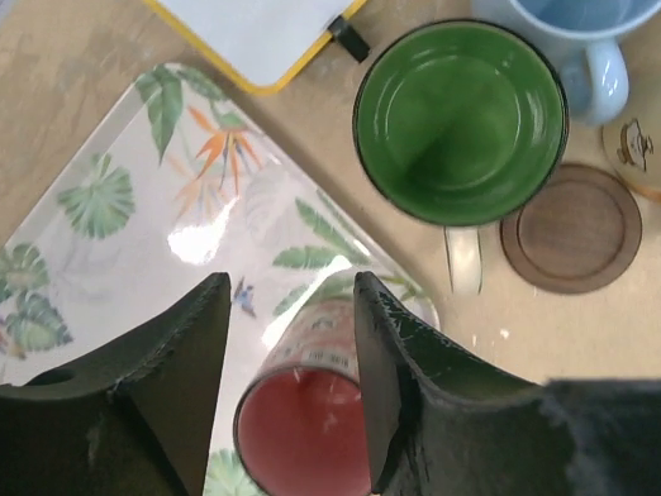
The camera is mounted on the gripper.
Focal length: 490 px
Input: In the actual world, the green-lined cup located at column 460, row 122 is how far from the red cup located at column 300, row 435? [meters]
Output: Approximately 0.203 meters.
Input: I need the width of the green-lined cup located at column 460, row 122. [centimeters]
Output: Close to 9.9 centimeters.
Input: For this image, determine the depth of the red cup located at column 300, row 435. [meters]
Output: 0.289 meters from the camera.
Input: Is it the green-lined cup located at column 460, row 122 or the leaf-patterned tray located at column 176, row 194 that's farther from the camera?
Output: It would be the leaf-patterned tray.
